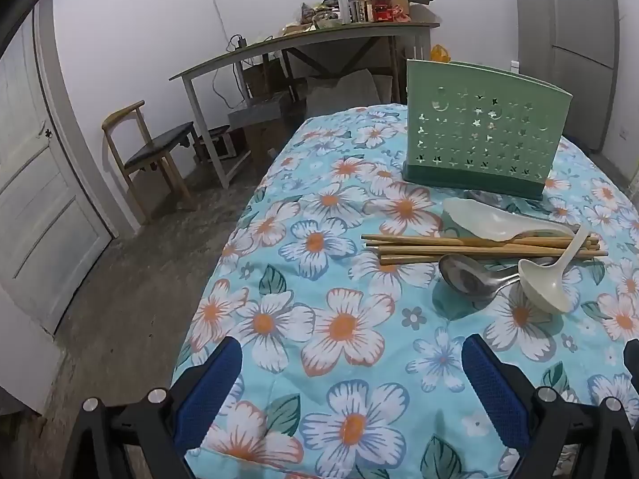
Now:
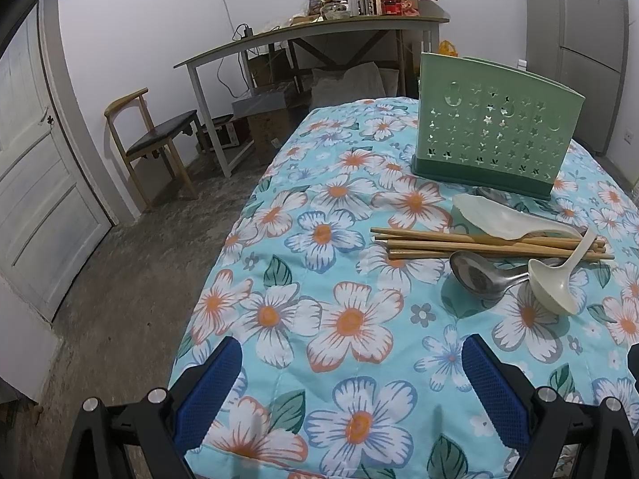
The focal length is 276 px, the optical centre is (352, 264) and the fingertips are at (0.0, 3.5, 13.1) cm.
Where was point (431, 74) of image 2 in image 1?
[418, 80]
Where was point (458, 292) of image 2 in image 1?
[448, 294]
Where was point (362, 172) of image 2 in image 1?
[354, 180]
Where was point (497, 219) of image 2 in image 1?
[488, 221]
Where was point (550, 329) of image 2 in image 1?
[543, 328]
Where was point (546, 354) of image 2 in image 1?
[539, 353]
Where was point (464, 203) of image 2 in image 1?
[454, 207]
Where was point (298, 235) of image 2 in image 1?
[292, 244]
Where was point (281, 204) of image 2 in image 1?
[275, 214]
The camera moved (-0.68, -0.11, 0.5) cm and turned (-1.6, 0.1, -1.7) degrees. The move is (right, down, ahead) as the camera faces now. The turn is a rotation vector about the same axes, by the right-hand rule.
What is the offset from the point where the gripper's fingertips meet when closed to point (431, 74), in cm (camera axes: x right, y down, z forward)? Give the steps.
Match in image 1: (418, 80)
Lens distortion: too large to triangulate
Depth ≈ 21.1 cm
Right of the camera ≈ 7.7 cm
Down from the camera ≈ -18.4 cm
Offset = (right, down, depth) − fingertips = (7.7, -18.4, 21.1) − (0.0, 3.5, 13.1) = (7.7, -21.9, 8.0) cm
Between the fingers? no
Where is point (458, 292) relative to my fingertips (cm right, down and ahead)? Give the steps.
Match in image 1: (448, 294)
Lens distortion: too large to triangulate
Depth ≈ 19.1 cm
Right of the camera ≈ 7.8 cm
Down from the camera ≈ 2.0 cm
Offset = (right, down, depth) − fingertips = (7.8, 2.0, 19.1) − (0.0, 3.5, 13.1) = (7.8, -1.5, 6.0) cm
Between the fingers? no
